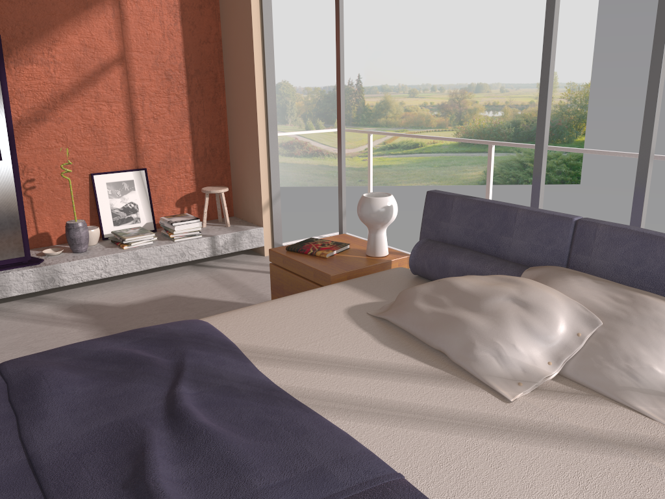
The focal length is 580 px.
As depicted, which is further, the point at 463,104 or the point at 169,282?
the point at 463,104

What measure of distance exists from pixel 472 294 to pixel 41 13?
396 centimetres

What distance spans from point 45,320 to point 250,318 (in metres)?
2.18

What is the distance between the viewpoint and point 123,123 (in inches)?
189

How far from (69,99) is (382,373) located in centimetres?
379

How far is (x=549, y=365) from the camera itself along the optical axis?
185 centimetres

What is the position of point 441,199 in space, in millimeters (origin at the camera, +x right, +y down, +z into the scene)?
(544, -248, 2880)

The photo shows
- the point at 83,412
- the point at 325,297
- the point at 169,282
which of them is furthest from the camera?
the point at 169,282

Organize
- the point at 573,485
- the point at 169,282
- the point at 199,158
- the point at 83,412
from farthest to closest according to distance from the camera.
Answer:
the point at 199,158 > the point at 169,282 > the point at 83,412 > the point at 573,485

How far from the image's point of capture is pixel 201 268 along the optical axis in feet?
16.1

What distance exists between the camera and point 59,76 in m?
4.45

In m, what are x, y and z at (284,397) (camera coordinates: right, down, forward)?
(-0.15, 0.45, 1.76)

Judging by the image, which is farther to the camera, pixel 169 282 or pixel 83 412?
pixel 169 282

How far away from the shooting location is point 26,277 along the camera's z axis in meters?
4.09

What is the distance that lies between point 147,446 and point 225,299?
2.75m

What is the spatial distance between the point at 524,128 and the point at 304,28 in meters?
8.74

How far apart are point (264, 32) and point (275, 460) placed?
4033 millimetres

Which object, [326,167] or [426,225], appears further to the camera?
[326,167]

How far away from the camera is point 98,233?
466 centimetres

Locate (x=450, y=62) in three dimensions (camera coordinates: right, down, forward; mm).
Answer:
(4218, -6704, 20608)

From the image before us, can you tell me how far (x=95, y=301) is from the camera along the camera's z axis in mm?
4209

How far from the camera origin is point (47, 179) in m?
4.55

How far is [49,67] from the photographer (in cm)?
440
